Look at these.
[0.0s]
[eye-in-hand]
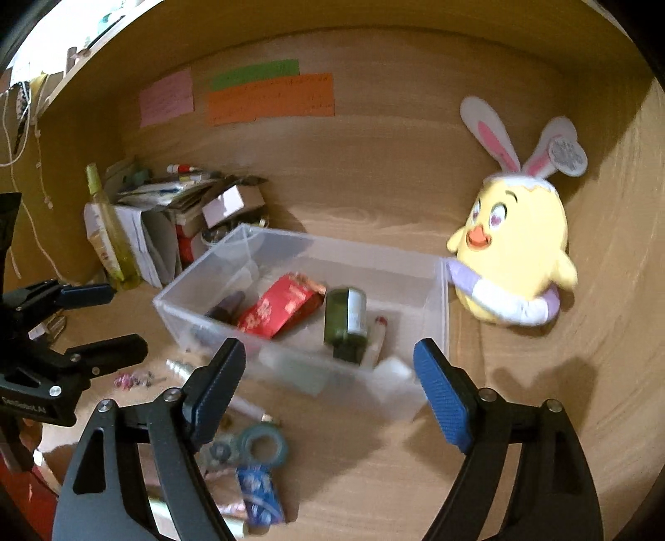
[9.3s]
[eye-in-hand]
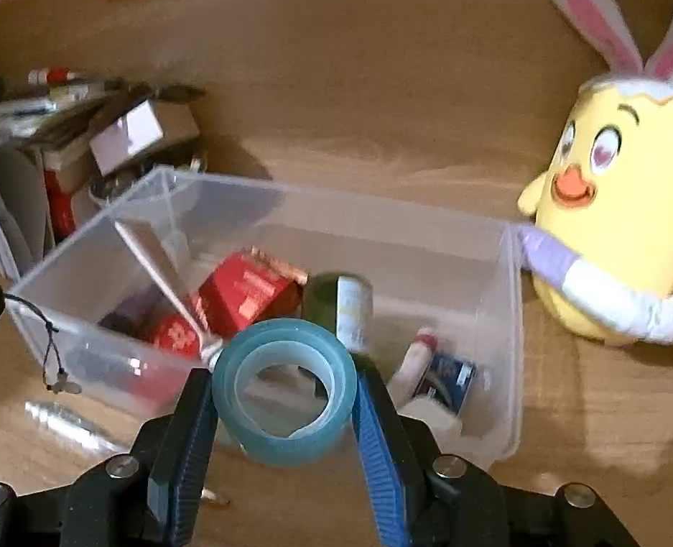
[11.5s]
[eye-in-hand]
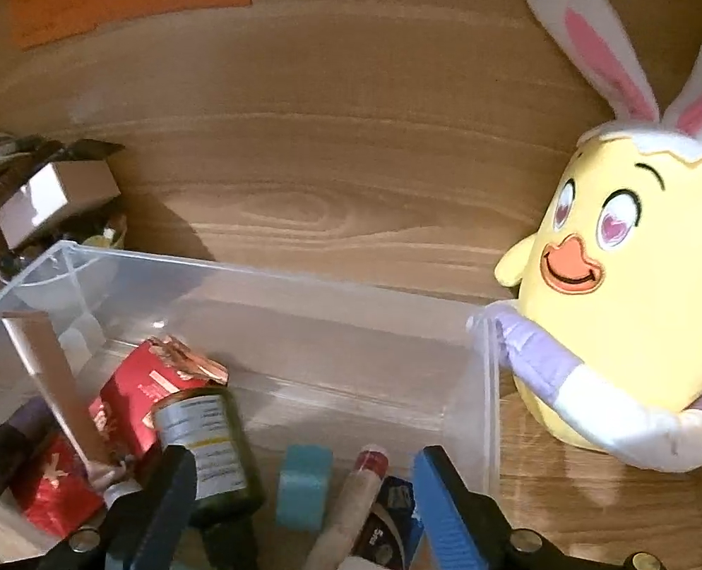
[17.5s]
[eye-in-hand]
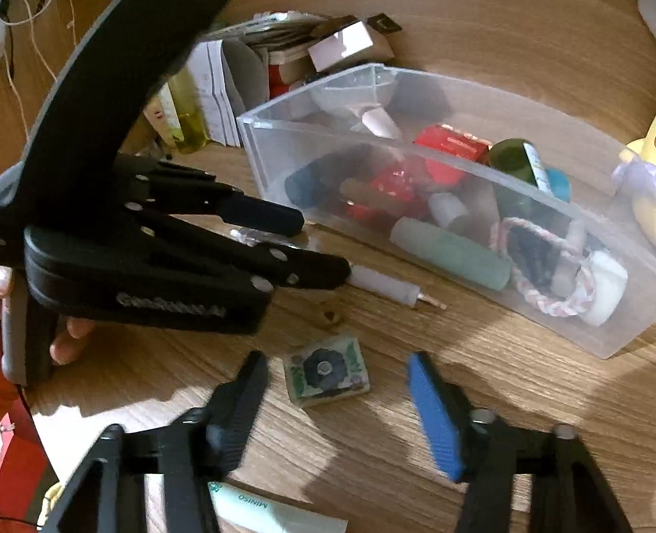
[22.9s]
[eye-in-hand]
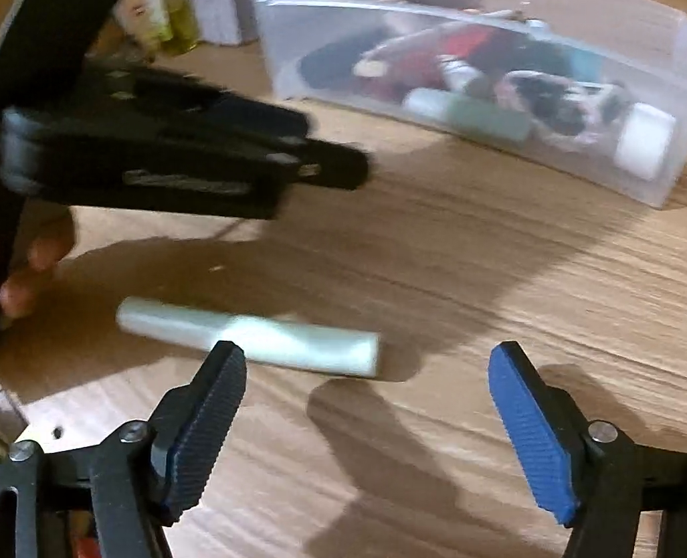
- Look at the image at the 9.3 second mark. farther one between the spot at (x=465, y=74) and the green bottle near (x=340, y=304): the spot at (x=465, y=74)
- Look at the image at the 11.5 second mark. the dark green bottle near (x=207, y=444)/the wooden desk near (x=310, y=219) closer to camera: the dark green bottle
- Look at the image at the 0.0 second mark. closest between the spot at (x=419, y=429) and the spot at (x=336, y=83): the spot at (x=419, y=429)
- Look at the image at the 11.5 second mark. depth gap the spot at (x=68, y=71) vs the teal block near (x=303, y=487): 0.096 m
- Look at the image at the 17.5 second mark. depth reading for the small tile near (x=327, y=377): 0.118 m
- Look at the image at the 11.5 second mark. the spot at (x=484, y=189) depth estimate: 0.288 m
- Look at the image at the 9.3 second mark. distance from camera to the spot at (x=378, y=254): 0.300 m
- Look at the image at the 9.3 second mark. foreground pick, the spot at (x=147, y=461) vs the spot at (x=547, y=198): the spot at (x=147, y=461)
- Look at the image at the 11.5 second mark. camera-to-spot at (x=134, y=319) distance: 0.251 m
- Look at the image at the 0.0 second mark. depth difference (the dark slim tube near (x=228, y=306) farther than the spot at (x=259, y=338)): 0.104 m
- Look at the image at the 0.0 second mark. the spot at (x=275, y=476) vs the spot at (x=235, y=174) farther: the spot at (x=235, y=174)
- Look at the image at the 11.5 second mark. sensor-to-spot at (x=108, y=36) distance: 0.244 m
